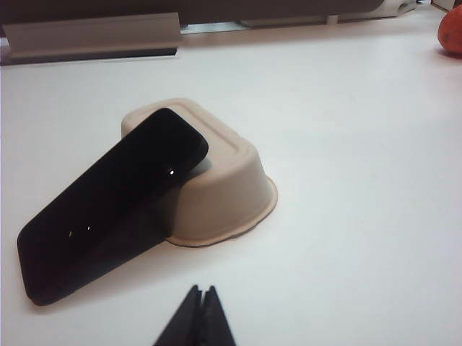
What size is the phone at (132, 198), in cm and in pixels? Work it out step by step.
Actual size ≈ 16.2 cm
Opposite edges: (26, 292), (202, 136)
Size in pixels = √((202 - 26)² + (292 - 136)²) = 235 px
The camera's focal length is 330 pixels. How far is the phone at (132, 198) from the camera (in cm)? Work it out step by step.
Distance = focal length · actual size / size in pixels = 330 · 16.2 / 235 = 22.7 cm
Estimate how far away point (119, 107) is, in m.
0.46
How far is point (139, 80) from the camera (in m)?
0.54
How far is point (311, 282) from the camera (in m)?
0.23
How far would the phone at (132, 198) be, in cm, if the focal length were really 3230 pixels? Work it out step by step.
Distance = focal length · actual size / size in pixels = 3230 · 16.2 / 235 = 222.7 cm
